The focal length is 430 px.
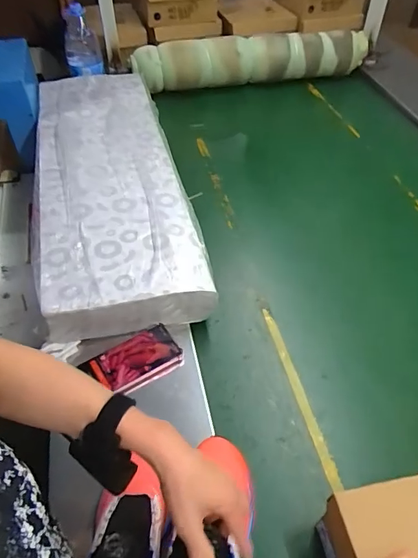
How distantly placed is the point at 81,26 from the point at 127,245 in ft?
2.481

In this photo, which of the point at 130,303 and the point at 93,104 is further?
the point at 93,104

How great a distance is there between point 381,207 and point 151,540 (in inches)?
34.89

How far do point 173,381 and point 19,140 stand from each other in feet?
2.563

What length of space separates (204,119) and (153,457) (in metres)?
1.092

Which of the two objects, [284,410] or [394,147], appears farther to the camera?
[394,147]

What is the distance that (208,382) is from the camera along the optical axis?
71.7 cm

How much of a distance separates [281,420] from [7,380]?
1.422 feet

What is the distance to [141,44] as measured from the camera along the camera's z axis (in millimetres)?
1338

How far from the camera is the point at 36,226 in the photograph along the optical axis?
81.8cm

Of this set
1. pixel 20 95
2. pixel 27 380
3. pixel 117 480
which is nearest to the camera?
pixel 27 380

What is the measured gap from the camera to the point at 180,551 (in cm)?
49.2

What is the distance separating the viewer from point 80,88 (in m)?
1.173

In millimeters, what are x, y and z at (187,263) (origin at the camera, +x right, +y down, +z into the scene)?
(-38, -28, 759)

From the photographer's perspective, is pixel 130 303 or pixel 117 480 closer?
pixel 117 480

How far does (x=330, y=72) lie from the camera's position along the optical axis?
58.07 inches

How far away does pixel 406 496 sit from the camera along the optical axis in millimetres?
489

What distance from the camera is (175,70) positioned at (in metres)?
1.434

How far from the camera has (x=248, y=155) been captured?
3.890 feet

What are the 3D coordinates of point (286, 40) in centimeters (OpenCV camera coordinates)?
(24.8, -75.9, 137.4)

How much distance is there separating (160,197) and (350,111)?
79.3 cm

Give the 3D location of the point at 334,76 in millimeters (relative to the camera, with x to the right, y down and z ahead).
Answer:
(429, -691, 1471)

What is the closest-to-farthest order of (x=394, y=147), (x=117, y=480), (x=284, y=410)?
(x=117, y=480), (x=284, y=410), (x=394, y=147)
